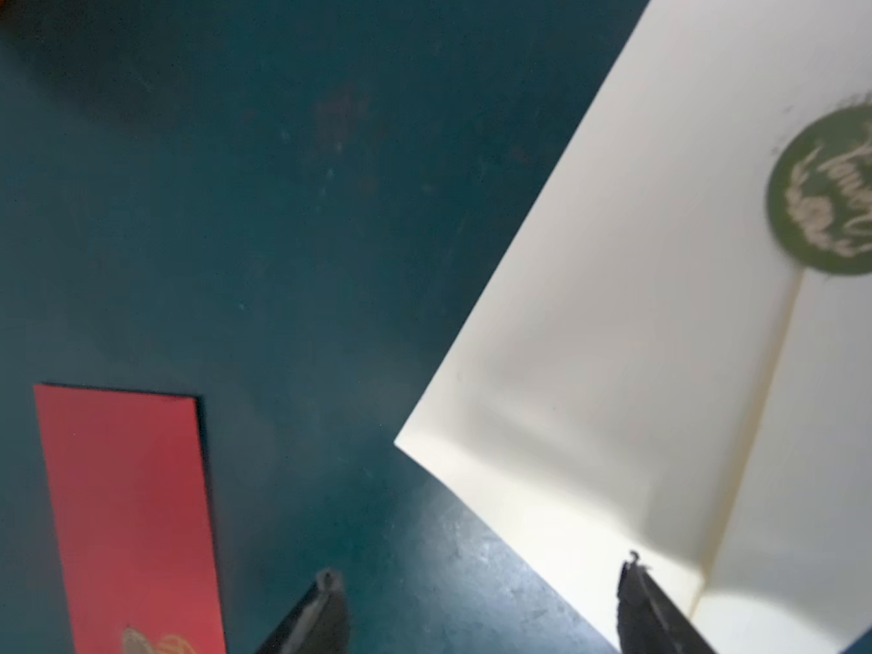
Does the cream envelope lie more than 40 millimetres away from the gripper's fingertips in a direct line?
Answer:
Yes
Which way across the photo must the green sticker be dragged so that it reaches the cream envelope? Answer right or left.
Answer:
Left
Taking the green sticker as the starting point, is the cream envelope up or down in the frame?
Answer:
Down
